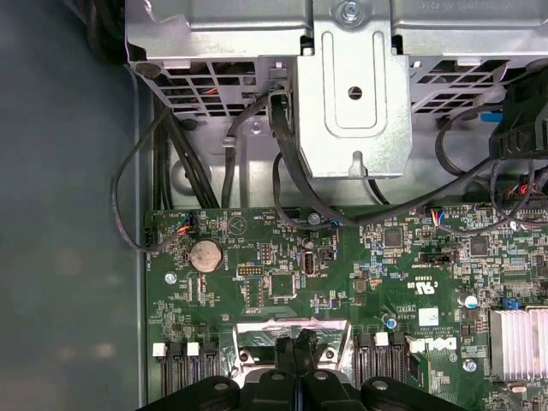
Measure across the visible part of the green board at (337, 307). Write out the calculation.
True size ≈ 22.9 cm
Endpoints: (146, 305), (488, 310)
Size in the image = √((488 - 146)² + (310 - 305)²) = 342 px
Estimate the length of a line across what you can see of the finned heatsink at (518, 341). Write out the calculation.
True size ≈ 4.4 cm
Endpoints: (518, 311), (518, 379)
Size in the image = 379 - 311 = 68 px
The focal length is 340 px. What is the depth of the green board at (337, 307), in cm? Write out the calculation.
Distance from the camera = focal length · true size / size in the image = 340 · 22.9 / 342 = 22.8 cm
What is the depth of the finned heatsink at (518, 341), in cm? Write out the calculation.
Distance from the camera = focal length · true size / size in the image = 340 · 4.4 / 68 = 22.0 cm
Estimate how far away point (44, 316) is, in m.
0.126
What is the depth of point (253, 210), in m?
0.226
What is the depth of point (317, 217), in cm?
22.4
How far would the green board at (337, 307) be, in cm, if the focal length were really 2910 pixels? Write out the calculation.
Distance from the camera = focal length · true size / size in the image = 2910 · 22.9 / 342 = 194.9 cm
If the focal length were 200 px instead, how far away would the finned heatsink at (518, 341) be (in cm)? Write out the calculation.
Distance from the camera = focal length · true size / size in the image = 200 · 4.4 / 68 = 12.9 cm
